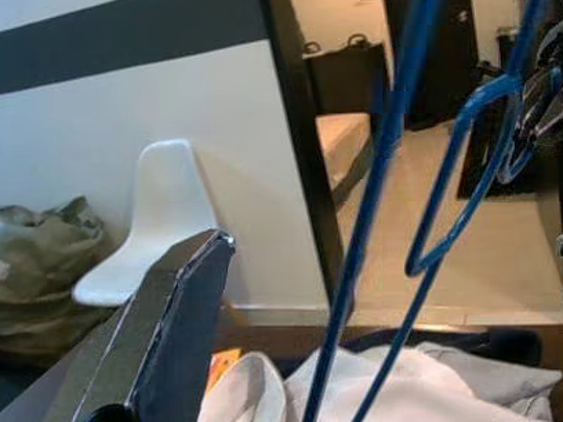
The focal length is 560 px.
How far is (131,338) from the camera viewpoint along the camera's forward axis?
0.260 feet

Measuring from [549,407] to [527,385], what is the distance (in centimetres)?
4.7

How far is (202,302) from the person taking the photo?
0.309ft

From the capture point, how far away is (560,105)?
300 mm

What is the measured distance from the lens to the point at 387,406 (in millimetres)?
465

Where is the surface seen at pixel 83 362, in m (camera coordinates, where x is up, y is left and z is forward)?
(-0.020, 0.026, 0.078)

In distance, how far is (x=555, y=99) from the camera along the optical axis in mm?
302

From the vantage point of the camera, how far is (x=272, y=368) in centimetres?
57.2

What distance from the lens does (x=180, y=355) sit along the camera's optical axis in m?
0.083

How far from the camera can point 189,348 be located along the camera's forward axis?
0.087 m

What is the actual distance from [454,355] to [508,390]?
56 millimetres

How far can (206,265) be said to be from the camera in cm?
9.8

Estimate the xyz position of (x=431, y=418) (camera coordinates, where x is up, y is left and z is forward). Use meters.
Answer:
(-0.169, -0.122, 0.457)

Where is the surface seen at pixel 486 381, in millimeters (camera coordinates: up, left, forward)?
(-155, -185, 502)
